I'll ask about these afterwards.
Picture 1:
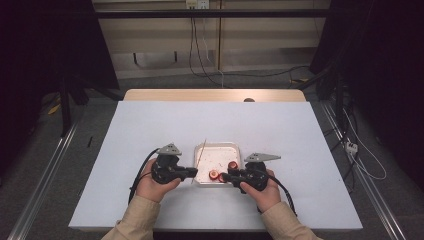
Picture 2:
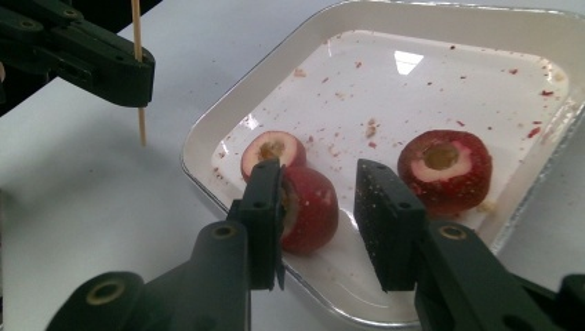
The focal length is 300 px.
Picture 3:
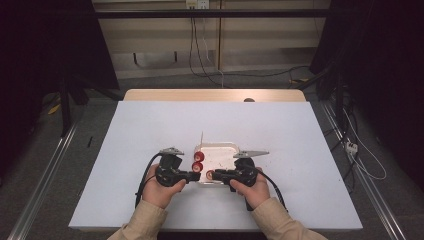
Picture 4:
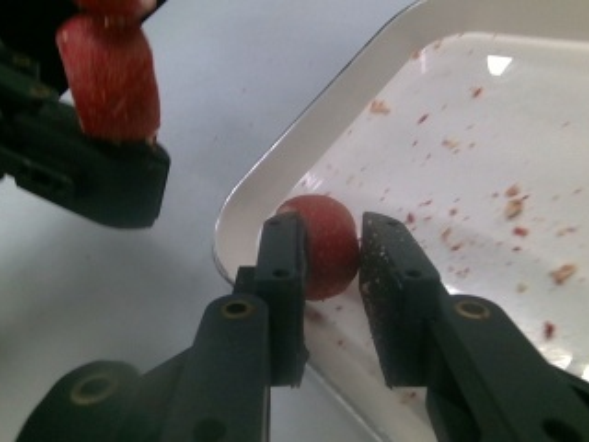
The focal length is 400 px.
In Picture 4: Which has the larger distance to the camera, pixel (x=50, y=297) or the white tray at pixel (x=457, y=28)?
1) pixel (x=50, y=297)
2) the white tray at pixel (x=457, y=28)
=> 1
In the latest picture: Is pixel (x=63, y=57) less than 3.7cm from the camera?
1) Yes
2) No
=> 2
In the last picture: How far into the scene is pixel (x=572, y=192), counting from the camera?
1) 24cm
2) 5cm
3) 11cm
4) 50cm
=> 3
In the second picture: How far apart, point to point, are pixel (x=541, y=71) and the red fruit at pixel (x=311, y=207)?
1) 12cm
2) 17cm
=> 1
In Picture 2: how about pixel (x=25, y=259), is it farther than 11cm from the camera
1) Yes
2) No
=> 1
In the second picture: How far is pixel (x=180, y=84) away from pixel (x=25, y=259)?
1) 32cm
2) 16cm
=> 2
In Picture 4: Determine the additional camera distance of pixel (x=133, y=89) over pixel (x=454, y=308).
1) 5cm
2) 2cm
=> 2
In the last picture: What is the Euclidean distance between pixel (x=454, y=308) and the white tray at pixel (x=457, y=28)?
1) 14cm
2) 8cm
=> 1
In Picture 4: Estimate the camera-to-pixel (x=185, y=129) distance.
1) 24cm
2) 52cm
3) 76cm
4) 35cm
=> 1
